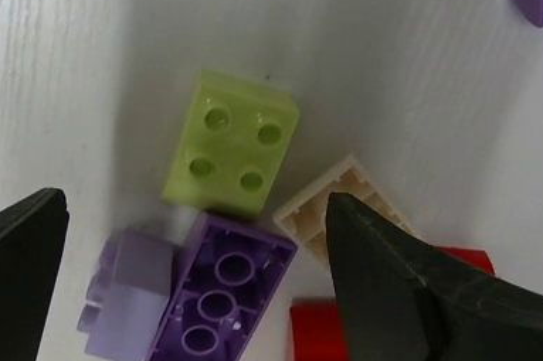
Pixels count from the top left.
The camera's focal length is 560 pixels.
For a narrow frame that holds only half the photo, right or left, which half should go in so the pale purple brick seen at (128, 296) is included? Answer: left
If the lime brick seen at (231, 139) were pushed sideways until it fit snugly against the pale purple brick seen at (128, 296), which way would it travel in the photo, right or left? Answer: left
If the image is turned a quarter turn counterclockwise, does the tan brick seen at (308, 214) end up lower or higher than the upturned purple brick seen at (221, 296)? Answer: higher
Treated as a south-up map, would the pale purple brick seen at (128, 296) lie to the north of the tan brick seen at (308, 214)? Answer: yes
